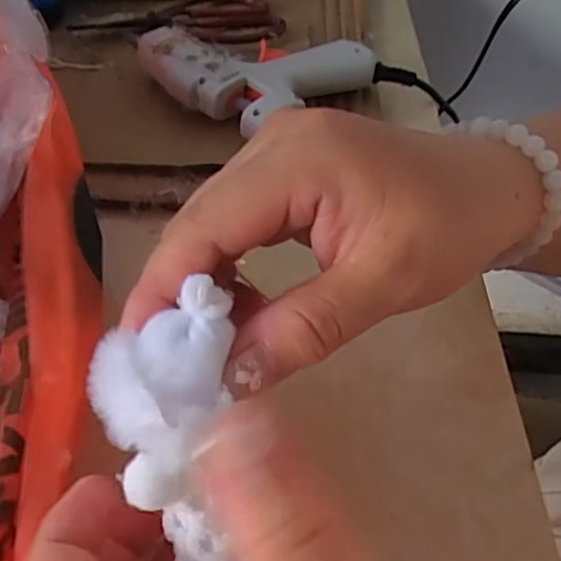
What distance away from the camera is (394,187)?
16.7 cm

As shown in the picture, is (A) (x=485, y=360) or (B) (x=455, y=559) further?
(A) (x=485, y=360)

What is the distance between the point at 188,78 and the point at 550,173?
21.0 centimetres

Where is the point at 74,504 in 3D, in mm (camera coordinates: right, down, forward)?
(-51, 55, 153)

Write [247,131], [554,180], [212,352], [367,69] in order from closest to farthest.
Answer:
[212,352] < [554,180] < [247,131] < [367,69]

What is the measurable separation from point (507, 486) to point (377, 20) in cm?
36.4

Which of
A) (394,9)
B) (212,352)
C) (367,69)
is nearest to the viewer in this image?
(212,352)

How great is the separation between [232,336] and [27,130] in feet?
0.470

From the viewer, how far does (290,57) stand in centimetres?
37.0

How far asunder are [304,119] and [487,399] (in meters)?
0.151

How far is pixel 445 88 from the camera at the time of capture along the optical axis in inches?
26.14

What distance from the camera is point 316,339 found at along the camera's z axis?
6.40 inches

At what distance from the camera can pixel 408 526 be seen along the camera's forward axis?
22.5 cm

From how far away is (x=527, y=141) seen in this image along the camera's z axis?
203mm

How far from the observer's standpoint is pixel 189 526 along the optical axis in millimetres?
152

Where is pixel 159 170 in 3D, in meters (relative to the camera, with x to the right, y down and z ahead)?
(-0.065, -0.059, 0.332)

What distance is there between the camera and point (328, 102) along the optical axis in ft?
1.245

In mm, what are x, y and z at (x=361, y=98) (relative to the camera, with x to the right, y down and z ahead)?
(49, -112, 388)

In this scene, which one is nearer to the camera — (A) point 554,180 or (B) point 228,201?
(B) point 228,201

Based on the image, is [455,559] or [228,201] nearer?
[228,201]

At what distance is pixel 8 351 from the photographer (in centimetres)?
21.4

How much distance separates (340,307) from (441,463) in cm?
11.0

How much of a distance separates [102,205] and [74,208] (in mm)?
89
